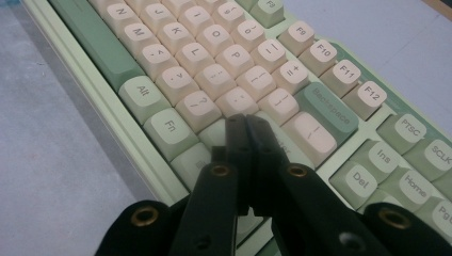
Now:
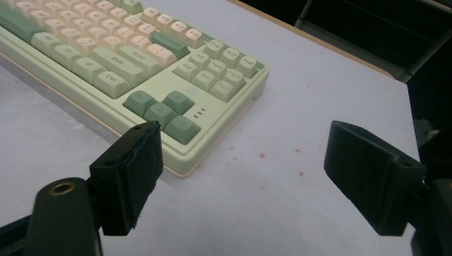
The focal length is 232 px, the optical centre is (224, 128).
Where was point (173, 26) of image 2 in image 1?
[336, 69]
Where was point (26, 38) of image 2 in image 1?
[113, 83]
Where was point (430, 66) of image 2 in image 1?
out of view
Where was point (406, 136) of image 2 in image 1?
out of view
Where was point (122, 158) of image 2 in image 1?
on the gripper
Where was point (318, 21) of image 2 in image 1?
out of view
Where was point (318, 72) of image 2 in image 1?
out of view
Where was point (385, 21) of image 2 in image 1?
out of view
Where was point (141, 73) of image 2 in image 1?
hidden
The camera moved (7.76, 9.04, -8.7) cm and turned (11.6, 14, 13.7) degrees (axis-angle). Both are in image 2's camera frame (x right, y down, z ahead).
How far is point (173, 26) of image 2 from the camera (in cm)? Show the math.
Match in image 1: (336, 69)
Lens distortion: small
With the camera's turn undone = (336, 69) rotated by (-11.6, -14, -13.7) degrees = (260, 104)
Disparity in x = 260 - 173 = 87 px
Pixels from centre = 260 - 224 = 36 px
Depth = (focal length * move right - pixels from centre * move ahead) / disparity = (232 * 7.76 - 36 * (-8.7)) / 87 = (1800.32 - (-313.2)) / 87 = 2113.52 / 87 = 24.3 cm
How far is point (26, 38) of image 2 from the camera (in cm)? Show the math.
Match in image 1: (113, 83)
Lens distortion: small
With the camera's turn undone = (113, 83) rotated by (-11.6, -14, -13.7) degrees = (31, 166)
Disparity in y = 166 - 38 = 128 px
Pixels from centre = 166 - 128 = 38 px
Depth = (focal length * move down - pixels from centre * move ahead) / disparity = (232 * 9.04 - 38 * (-8.7)) / 128 = (2097.28 - (-330.6)) / 128 = 2427.88 / 128 = 19.0 cm
